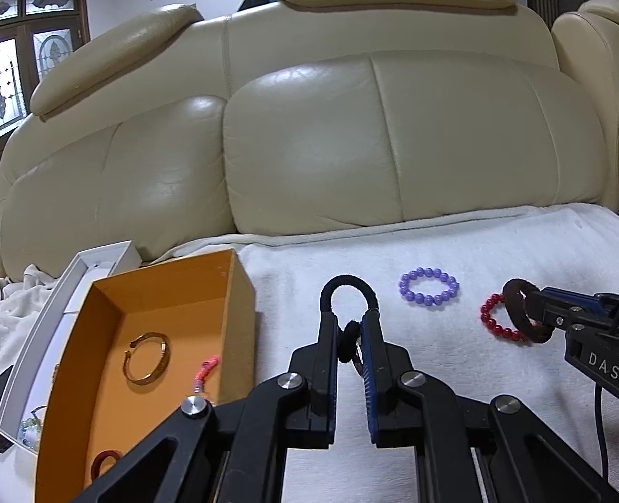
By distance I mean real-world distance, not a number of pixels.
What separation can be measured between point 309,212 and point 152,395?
292 mm

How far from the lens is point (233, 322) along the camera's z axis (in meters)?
0.23

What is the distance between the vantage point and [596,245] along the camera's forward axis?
272mm

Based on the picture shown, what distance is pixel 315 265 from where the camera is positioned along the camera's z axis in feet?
1.18

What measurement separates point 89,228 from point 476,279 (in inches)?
23.26

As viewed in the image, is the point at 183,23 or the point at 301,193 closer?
the point at 301,193

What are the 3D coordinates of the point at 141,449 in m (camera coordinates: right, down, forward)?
(-0.039, 0.044, 0.052)

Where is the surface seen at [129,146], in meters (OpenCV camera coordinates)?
(-0.326, -0.180, 0.461)

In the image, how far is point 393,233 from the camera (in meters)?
0.38

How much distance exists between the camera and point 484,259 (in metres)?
0.31

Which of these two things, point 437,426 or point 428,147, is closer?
point 437,426

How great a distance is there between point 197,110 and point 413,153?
365 mm

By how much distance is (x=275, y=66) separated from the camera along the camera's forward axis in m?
0.48

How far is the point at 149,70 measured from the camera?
50.3 centimetres

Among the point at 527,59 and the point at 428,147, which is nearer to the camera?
the point at 428,147

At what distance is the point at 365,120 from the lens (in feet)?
1.24

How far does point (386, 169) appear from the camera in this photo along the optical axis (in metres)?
0.38

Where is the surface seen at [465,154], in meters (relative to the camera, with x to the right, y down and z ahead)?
(0.206, -0.130, 0.361)

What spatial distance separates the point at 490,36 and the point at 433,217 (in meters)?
0.42

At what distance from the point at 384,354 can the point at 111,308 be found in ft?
1.17

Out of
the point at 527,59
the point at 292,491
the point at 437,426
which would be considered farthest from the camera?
the point at 527,59

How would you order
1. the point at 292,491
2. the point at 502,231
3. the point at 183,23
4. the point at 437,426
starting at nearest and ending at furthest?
the point at 437,426
the point at 292,491
the point at 502,231
the point at 183,23

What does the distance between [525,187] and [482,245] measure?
143mm
